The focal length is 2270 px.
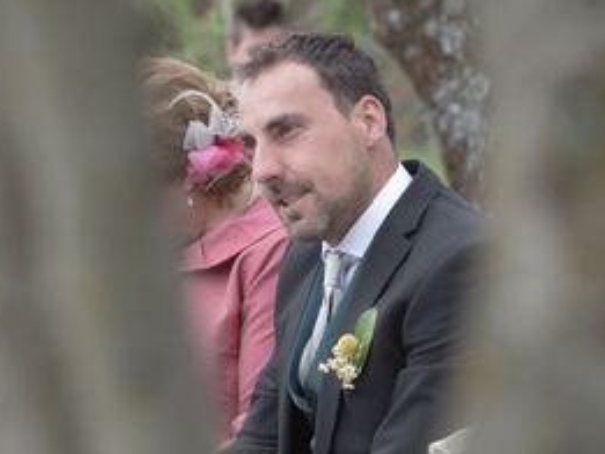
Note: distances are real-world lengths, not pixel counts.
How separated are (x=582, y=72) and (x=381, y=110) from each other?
3.38 meters

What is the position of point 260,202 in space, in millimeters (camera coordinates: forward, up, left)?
(5191, 55, 95)

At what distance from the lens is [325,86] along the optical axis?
14.4ft

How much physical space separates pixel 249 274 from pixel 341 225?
2.20 ft

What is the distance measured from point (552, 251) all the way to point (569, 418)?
0.08m

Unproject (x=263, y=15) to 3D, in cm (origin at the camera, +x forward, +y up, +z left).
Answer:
(958, 89, 16)

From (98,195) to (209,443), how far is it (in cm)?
14

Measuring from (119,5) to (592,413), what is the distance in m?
0.30

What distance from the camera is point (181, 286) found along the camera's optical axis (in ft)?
3.70

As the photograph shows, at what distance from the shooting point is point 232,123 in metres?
5.10

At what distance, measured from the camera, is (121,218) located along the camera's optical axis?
108 centimetres

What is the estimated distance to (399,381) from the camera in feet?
13.7

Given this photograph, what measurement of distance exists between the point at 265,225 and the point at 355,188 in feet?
2.57

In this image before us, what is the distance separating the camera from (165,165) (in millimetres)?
4871

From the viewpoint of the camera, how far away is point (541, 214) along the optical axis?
3.59ft

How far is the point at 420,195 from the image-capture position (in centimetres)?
439

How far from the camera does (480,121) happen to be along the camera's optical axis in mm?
8254

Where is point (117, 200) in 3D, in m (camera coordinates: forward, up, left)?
(1.08, 0.01, 0.09)
